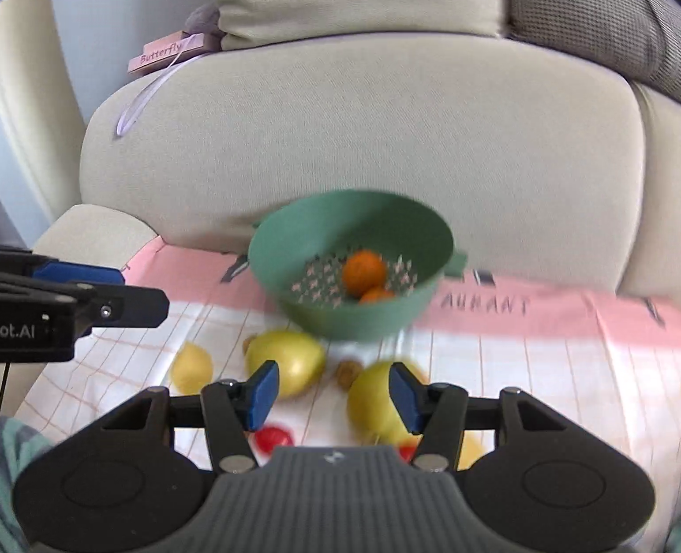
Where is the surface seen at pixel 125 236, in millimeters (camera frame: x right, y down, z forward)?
(-361, -71, 470)

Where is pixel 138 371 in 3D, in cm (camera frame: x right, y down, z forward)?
(-22.0, 10.2, 30.2)

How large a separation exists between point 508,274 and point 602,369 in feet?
0.569

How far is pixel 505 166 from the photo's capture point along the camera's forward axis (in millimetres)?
325

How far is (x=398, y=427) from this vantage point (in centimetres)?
20.2

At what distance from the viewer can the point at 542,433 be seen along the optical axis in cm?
5.8

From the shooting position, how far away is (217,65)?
0.377 m

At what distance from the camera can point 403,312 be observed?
0.256 meters

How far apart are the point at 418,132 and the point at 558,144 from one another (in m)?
0.168

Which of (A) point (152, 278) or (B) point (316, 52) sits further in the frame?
(A) point (152, 278)

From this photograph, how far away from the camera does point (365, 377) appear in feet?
0.738

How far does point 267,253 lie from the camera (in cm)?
33.7

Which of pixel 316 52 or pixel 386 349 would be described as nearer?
pixel 386 349

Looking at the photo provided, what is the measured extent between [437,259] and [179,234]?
1.296ft

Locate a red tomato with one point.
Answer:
(273, 437)

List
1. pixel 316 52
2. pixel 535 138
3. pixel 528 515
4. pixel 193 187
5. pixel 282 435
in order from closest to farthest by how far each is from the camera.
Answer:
1. pixel 528 515
2. pixel 282 435
3. pixel 535 138
4. pixel 316 52
5. pixel 193 187

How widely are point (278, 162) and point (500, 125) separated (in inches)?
10.51

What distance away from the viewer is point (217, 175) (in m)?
0.415

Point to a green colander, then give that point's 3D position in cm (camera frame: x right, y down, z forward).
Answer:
(295,232), at (-5.1, -5.1, 37.3)
